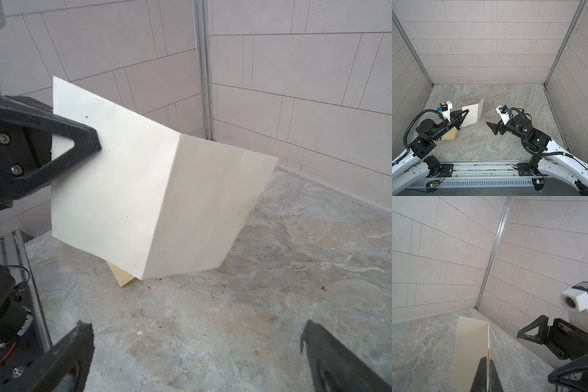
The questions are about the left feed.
Query: How far is the spot at pixel (351, 273) from where the picture was taken?
Result: 42.0 cm
Query: Verify: the letter located at (149, 189) has smaller depth from the camera than the spot at pixel (360, 355). (yes/no)
Result: yes
Query: Answer this for the image: the spot at pixel (178, 159) closer to the camera than the spot at pixel (365, 322)? (yes/no)
Result: yes
